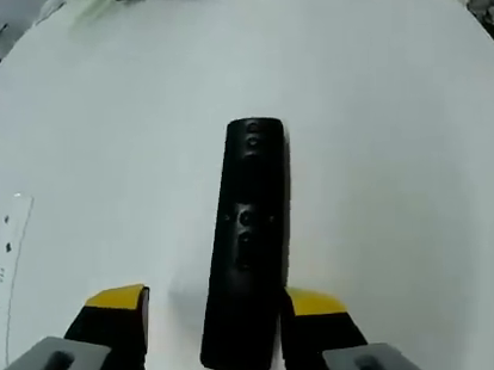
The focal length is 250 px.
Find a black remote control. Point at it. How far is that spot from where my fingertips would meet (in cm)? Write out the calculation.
Where the fingertips would meet: at (212, 259), depth ~ 12.4 cm
Black remote control: at (247, 250), depth ~ 12.5 cm
Forward = object depth - fingertip depth = 12.5 - 12.4 = 0.1 cm
Right of the fingertips ~ 1.8 cm
Down from the fingertips ~ -0.5 cm
Straight-line distance = sqrt(forward**2 + right**2 + down**2) = sqrt(0.1**2 + 1.8**2 + (-0.5)**2) = 1.9 cm
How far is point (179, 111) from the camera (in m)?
0.206
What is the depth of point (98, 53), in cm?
30.3
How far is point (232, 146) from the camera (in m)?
0.160
